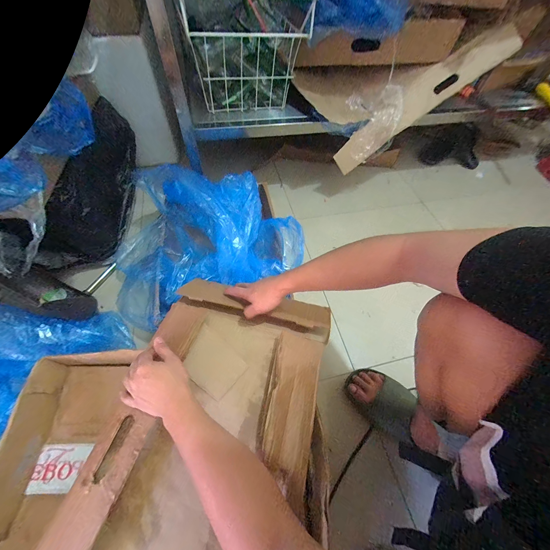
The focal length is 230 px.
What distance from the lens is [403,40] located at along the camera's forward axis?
0.797 metres

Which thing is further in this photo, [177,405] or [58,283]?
[58,283]

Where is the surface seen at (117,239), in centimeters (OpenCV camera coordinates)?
(-53.0, -12.1, 78.8)

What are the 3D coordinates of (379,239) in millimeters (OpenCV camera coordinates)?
(173, -59, 388)

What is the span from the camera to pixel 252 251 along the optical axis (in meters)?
0.723

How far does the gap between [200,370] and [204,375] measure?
1.4cm

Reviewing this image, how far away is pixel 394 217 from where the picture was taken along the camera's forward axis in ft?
3.421

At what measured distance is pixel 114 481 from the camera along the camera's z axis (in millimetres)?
368

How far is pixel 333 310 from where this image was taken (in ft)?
2.413

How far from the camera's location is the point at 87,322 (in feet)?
2.088

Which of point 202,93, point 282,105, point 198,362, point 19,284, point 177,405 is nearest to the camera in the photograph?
point 177,405

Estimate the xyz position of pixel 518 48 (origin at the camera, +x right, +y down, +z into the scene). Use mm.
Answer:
(988, -919, 948)

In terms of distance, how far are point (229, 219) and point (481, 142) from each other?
148.5cm

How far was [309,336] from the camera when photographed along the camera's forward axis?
54.1 centimetres

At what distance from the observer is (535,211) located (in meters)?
1.191

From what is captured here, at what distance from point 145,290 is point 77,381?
0.843 feet

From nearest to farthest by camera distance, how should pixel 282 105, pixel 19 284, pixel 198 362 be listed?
pixel 198 362 → pixel 19 284 → pixel 282 105

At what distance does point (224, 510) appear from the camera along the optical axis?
0.293 meters

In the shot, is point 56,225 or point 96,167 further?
point 96,167

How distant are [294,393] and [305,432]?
0.252ft

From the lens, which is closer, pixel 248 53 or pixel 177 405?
pixel 177 405

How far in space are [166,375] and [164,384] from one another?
0.046 ft

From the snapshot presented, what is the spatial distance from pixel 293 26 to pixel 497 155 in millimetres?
1312
